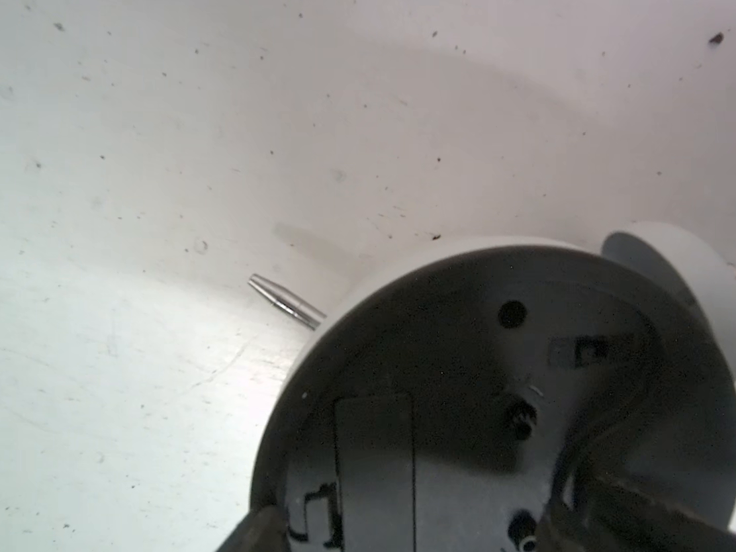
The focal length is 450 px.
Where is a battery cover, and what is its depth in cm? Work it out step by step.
Location: (376, 498)
Edges: (338, 506), (414, 503)
Size in pixels = sqrt((414 - 338)**2 + (506 - 503)**2) = 76 px
True size ~ 1.7 cm
Depth = focal length * true size / size in pixels = 450 * 1.7 / 76 = 10.1 cm
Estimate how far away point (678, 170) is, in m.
0.136
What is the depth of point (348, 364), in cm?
9.0
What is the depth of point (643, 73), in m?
0.128
